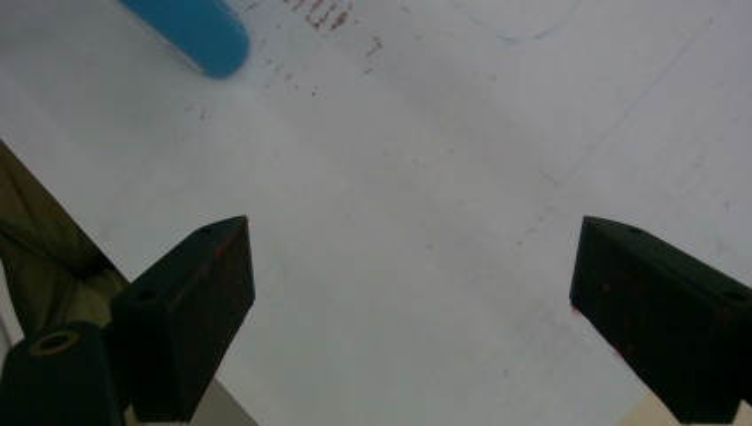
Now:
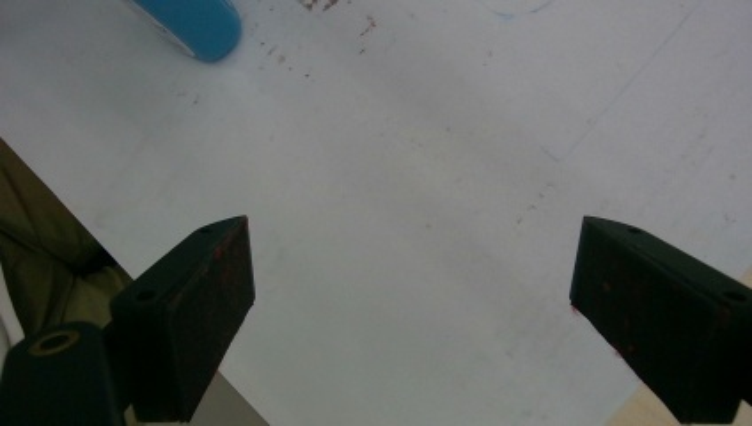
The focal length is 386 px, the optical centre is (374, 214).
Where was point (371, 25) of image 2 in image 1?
[377, 46]
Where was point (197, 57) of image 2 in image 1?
[204, 73]
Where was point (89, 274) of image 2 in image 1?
[89, 277]
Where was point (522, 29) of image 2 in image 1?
[526, 54]
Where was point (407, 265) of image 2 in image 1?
[407, 284]
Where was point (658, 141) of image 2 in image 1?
[656, 168]
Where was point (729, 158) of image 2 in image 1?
[724, 188]
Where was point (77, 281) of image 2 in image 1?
[77, 284]
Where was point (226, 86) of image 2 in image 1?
[232, 101]
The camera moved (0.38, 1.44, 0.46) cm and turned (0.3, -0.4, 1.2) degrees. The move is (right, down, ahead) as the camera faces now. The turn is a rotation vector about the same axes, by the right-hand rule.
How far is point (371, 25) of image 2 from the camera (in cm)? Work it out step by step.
In image 1: (377, 46)
Lens distortion: small
Corrected for the turn = (377, 46) rotated by (-0.3, 0.4, -1.2) degrees = (376, 48)
Parallax in y = 48 − 25 = 23 px
Pixels from centre = 48 − 214 = -166 px
Depth = (focal length × move down − pixels from centre × move ahead) ÷ parallax = (386 × 1.44 − (-166) × 0.46) ÷ 23 = (555.84 − (-76.36)) ÷ 23 = 632.2 ÷ 23 = 27.5 cm
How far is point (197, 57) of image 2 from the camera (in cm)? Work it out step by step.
In image 1: (204, 73)
Lens distortion: small
Corrected for the turn = (204, 73) rotated by (-0.3, 0.4, -1.2) degrees = (205, 79)
Parallax in y = 79 − 57 = 22 px
Pixels from centre = 79 − 214 = -135 px
Depth = (focal length × move down − pixels from centre × move ahead) ÷ parallax = (386 × 1.44 − (-135) × 0.46) ÷ 22 = (555.84 − (-62.1)) ÷ 22 = 617.94 ÷ 22 = 28.1 cm
